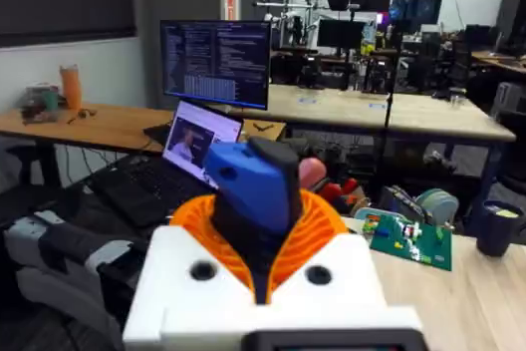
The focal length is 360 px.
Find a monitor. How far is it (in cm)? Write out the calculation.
Pixel: (214, 50)
Opposite edges: (215, 21), (215, 102)
Size in pixels = 102 - 21 = 81 px
Actual size: about 34.5 cm
Distance from the camera = focal length * actual size / size in pixels = 360 * 34.5 / 81 = 153.3 cm
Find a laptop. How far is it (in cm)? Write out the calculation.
Pixel: (145, 186)
Opposite edges: (118, 214), (231, 116)
Size in pixels = sqrt((231 - 118)^2 + (214 - 116)^2) = 150 px
Actual size: about 39.2 cm
Distance from the camera = focal length * actual size / size in pixels = 360 * 39.2 / 150 = 94.1 cm
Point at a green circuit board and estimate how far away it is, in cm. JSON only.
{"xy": [424, 247], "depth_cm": 78.3}
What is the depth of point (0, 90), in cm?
202.8
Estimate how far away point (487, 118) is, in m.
2.164
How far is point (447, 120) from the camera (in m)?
2.107
